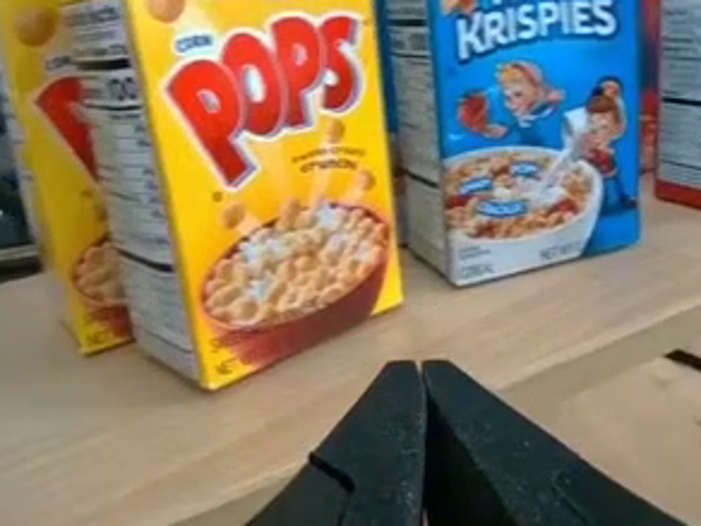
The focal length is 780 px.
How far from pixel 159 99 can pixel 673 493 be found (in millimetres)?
306

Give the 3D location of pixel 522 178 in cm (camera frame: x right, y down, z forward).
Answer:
(6.2, -3.0, 28.1)

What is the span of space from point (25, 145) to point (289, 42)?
0.09m

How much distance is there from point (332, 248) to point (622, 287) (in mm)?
105

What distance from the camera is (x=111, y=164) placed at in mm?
220

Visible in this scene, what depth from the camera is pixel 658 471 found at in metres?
0.39

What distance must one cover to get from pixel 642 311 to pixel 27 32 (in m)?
0.21

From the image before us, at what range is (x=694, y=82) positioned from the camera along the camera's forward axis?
0.33 m

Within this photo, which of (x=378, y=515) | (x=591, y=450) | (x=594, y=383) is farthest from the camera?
(x=591, y=450)

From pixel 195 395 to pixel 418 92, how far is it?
12.8 cm

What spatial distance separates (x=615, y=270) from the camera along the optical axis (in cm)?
28.8

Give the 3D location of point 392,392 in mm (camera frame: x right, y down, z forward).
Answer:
(5, 15, 93)

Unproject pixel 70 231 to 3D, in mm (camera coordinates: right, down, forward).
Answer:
(-91, -10, 256)

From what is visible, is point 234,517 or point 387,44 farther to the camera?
point 387,44

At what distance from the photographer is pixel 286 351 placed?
24.3 centimetres

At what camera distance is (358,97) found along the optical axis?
0.796ft

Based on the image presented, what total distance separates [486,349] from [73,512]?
0.12m

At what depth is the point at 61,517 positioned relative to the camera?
0.18 meters

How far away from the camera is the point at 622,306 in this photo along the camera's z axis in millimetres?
260

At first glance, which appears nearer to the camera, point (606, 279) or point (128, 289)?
point (128, 289)

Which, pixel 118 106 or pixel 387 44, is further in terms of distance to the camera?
pixel 387 44

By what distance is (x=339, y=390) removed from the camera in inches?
8.80

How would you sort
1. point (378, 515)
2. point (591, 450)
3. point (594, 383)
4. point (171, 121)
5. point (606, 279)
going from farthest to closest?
point (591, 450) → point (606, 279) → point (594, 383) → point (171, 121) → point (378, 515)
